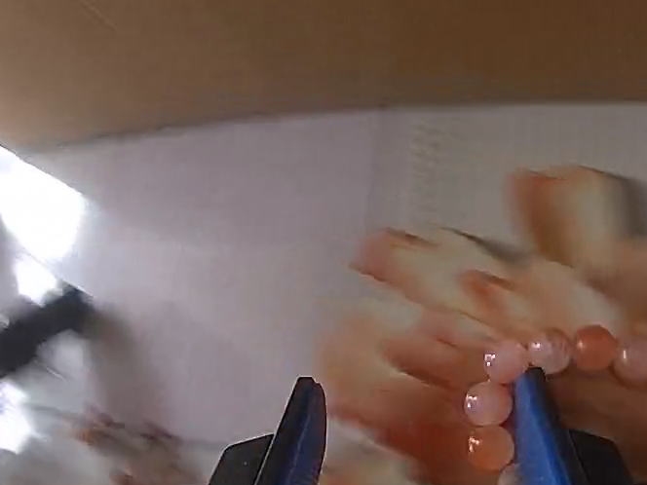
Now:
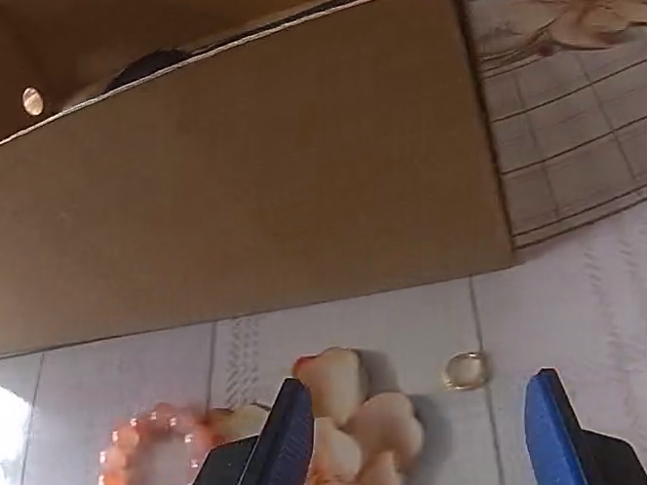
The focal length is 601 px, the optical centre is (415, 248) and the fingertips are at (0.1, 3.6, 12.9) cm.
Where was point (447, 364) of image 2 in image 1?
out of view
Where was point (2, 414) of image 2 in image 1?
[74, 218]
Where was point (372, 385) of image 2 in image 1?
[636, 226]
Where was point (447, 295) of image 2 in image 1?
out of view
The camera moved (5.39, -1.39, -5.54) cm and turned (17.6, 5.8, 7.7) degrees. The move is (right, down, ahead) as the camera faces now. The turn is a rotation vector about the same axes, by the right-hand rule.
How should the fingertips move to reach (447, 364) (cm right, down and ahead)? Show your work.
Same point in image 1: out of view, so can't triangulate
Depth by eye ≈ 18.8 cm
Right of the camera = (x − centre x) × depth / focal length = (447 − 415) × 18.8 / 601 = 1.0 cm
Down from the camera = (y − centre y) × depth / focal length = (364 − 248) × 18.8 / 601 = 3.6 cm
From the fingertips = (right, down, depth) − fingertips = (1.0, 3.6, 18.8) − (0.1, 3.6, 12.9) = (0.9, 0.0, 5.9) cm
Would the fingertips close on that exact spot? no
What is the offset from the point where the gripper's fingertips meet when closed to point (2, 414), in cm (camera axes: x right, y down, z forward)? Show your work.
Same point in image 1: (74, 218)
Lens distortion: too large to triangulate
Depth by eye ≈ 22.5 cm
Right of the camera ≈ -19.4 cm
Down from the camera ≈ 7.8 cm
From the fingertips = (right, down, depth) − fingertips = (-19.4, 7.8, 22.5) − (0.1, 3.6, 12.9) = (-19.5, 4.2, 9.6) cm
Would the fingertips close on that exact spot? no
